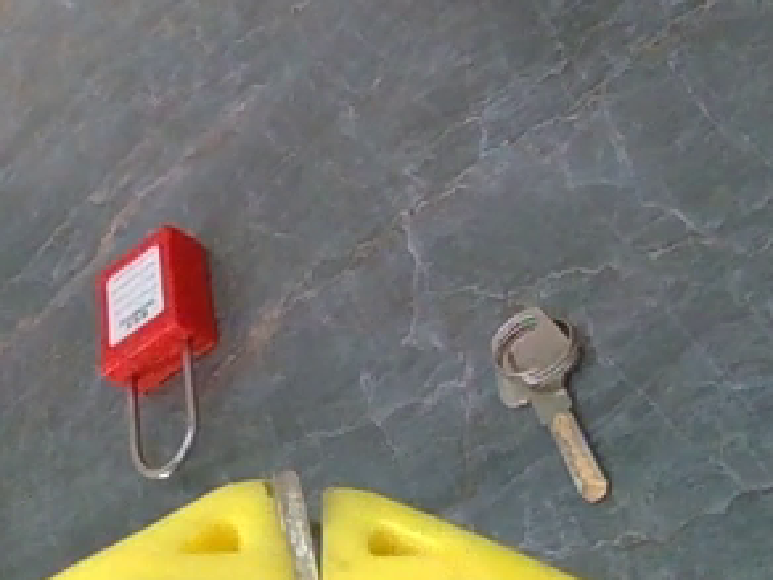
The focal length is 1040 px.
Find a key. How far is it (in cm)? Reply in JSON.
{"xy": [533, 350], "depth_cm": 26.5}
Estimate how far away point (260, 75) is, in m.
0.41
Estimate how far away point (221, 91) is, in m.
0.43
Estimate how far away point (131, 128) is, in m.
0.46
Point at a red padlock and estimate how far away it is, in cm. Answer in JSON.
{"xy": [157, 290], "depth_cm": 35.4}
